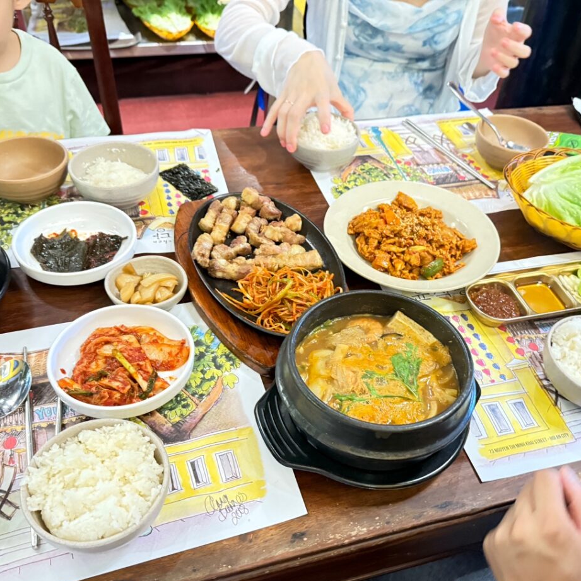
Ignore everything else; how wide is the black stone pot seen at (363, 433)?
About 16.4 cm.
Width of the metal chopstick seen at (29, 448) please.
About 0.6 cm.
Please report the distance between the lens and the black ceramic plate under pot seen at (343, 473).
About 54.1 cm.
